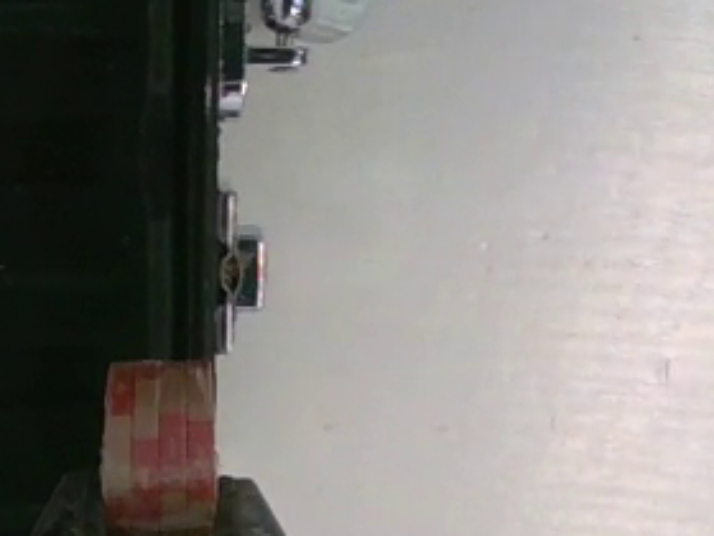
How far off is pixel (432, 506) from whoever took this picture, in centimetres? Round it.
24 cm

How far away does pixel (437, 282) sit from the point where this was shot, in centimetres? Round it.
23 cm

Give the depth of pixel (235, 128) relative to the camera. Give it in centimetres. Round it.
22 cm

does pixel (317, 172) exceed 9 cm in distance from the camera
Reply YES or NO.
YES

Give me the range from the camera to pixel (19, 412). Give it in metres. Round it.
0.19 m

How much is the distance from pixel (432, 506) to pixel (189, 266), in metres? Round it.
0.09 m

